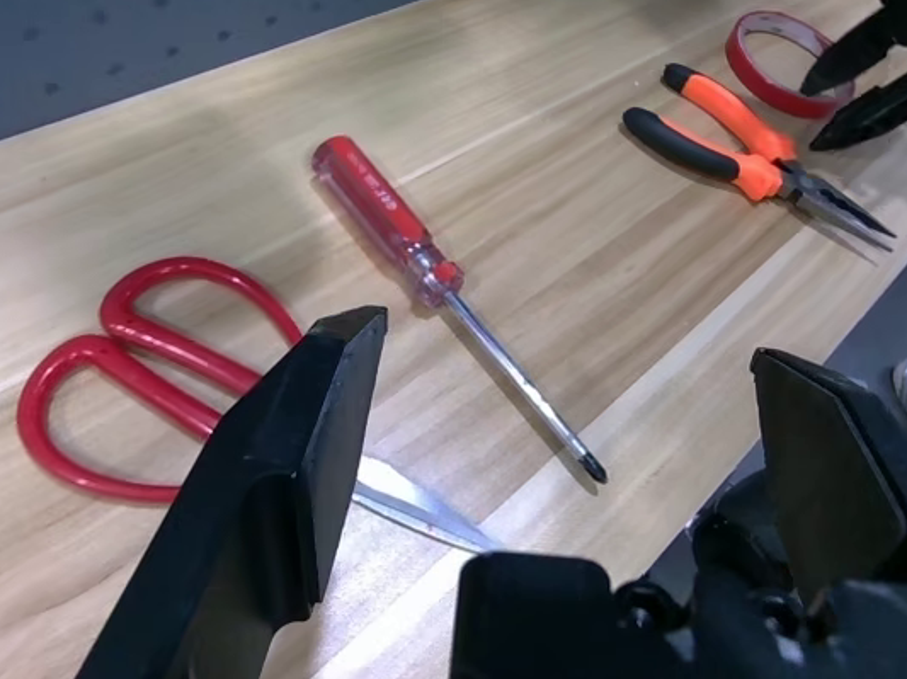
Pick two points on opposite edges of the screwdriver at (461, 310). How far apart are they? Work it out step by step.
True span ≈ 18.4 cm
Edges: (321, 143), (605, 481)
Span in the image = sqrt((605 - 321)^2 + (481 - 143)^2) = 441 px
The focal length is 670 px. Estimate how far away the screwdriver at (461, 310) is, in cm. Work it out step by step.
Distance from the camera = focal length * true span / span in the image = 670 * 18.4 / 441 = 28.0 cm
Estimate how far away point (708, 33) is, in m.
0.429
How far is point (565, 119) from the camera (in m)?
0.365
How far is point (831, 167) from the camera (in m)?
0.383
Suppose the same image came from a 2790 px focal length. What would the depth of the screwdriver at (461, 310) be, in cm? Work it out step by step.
Distance from the camera = focal length * true span / span in the image = 2790 * 18.4 / 441 = 116.4 cm
